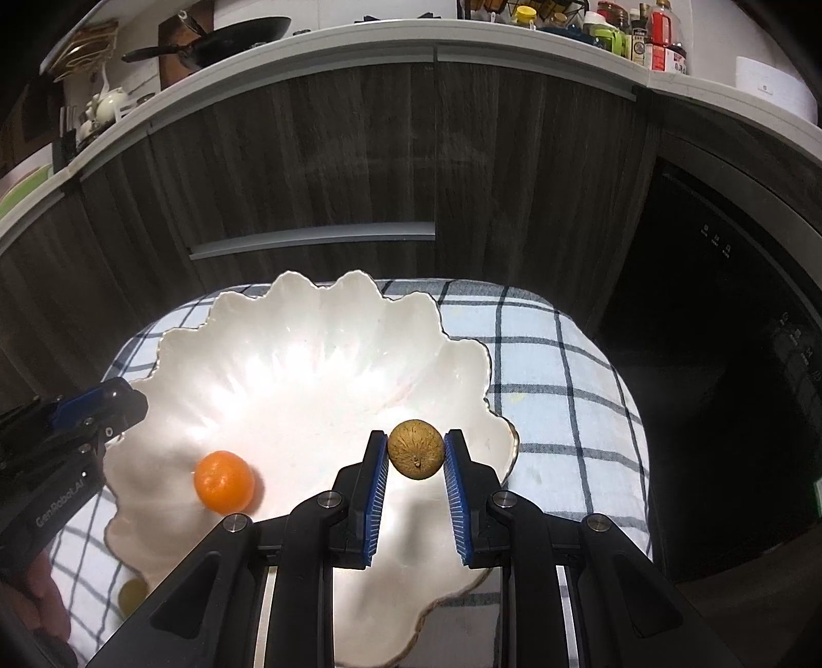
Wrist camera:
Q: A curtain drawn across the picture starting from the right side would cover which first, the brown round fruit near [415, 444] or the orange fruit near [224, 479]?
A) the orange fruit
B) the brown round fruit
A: B
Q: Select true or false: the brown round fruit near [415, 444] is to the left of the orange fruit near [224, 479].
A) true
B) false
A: B
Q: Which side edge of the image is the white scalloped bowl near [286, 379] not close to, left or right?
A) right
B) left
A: A
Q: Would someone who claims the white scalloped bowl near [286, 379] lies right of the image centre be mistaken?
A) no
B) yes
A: B
